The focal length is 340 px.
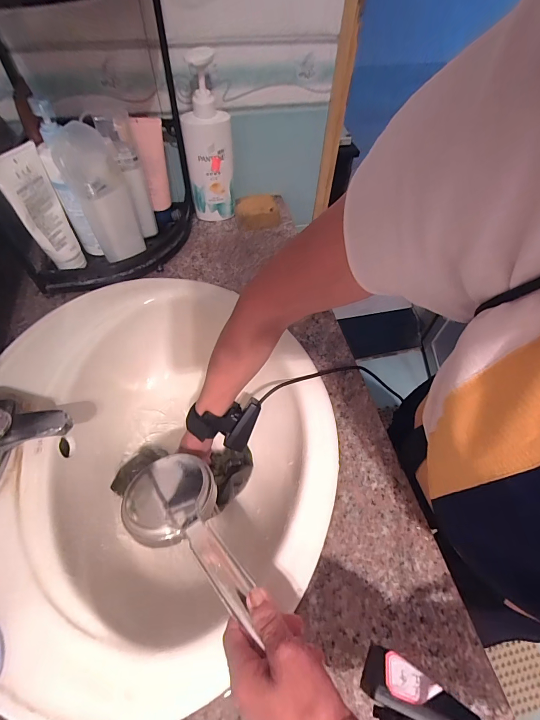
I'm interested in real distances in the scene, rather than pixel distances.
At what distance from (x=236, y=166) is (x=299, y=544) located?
648mm

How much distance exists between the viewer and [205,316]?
1.898 feet

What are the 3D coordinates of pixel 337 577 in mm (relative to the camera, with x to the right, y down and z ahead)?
(72, 231, 357)

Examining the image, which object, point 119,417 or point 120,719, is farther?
point 119,417

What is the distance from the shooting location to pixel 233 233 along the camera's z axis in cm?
68.0

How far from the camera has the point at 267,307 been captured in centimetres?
31.9

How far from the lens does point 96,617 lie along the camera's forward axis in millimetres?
322

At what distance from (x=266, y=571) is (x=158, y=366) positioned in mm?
360

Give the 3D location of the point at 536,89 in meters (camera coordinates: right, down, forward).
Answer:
(0.102, -0.104, 0.129)

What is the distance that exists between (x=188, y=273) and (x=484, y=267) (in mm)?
525

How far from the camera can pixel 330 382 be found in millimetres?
494

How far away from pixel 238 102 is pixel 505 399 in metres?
0.677

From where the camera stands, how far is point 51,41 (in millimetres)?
482

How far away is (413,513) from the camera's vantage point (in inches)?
15.56

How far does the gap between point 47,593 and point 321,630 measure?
0.896 ft

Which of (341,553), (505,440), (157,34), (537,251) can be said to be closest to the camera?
(537,251)

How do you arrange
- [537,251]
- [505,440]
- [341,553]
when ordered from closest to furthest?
1. [537,251]
2. [505,440]
3. [341,553]

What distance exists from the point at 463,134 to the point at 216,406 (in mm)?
331

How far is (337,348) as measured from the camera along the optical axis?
530 mm

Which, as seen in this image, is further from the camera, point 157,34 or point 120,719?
point 157,34

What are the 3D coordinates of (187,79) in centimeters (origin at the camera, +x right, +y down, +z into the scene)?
(-13.9, -47.1, 56.2)

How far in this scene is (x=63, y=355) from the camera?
0.497m

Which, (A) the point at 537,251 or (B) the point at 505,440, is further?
(B) the point at 505,440
